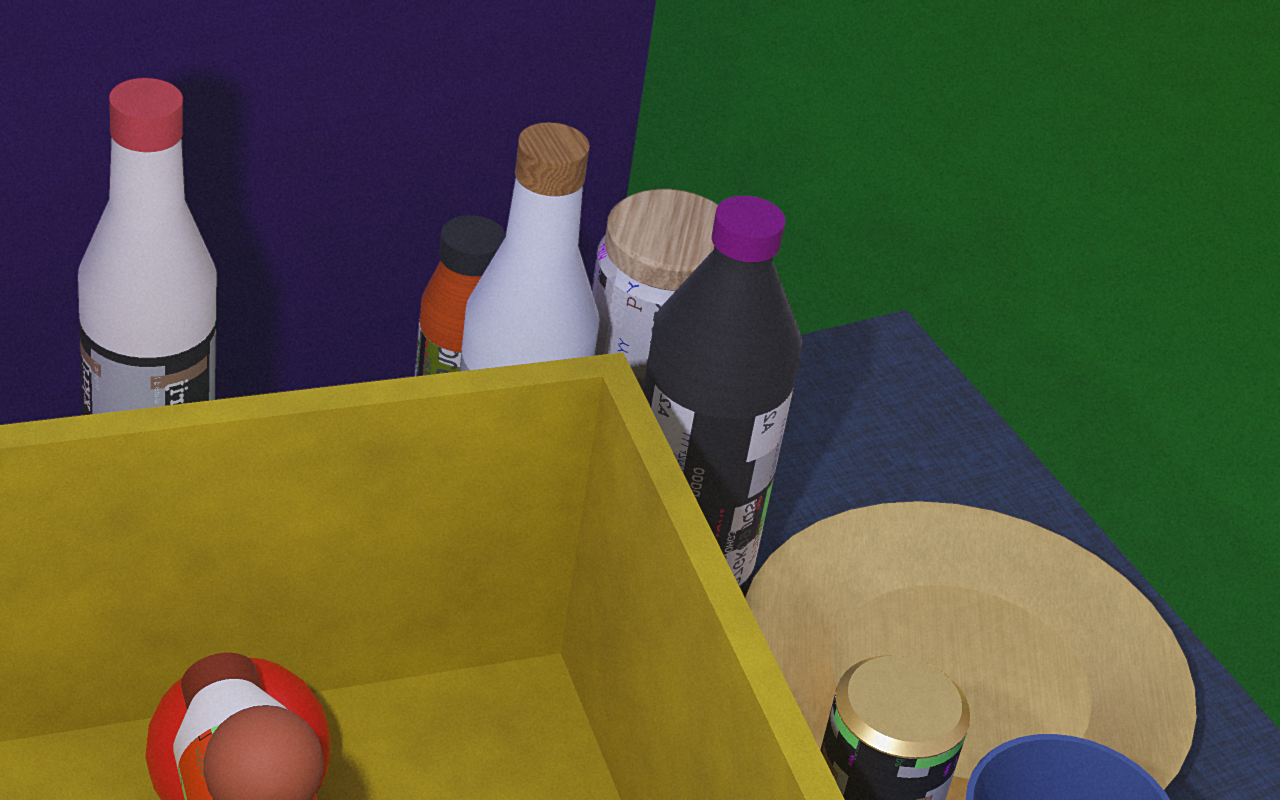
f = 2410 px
Say whether the ball at (263, 757) sits closer to the lens than the plate at (980, 626) does. Return a boolean.
true
Does point (412, 509) sit beyond the 70 centimetres mark from the camera? Return a boolean.
true
how far is it the plate at (980, 626) to the ball at (263, 757)
Give it in cm.
It comes to 42.8 centimetres.
What's the camera's distance to the bottle at (146, 268) (cm)?
Looks like 103.4 centimetres.
What's the range from the camera to point (589, 261) (cm)?
It's roughly 168.0 centimetres from the lens.
What's the distance from my viewpoint to point (663, 304) (cm)?
It's 107.1 centimetres away.
distance the bottle at (146, 268) and point (412, 509)
Give it in cm.
15.6 centimetres
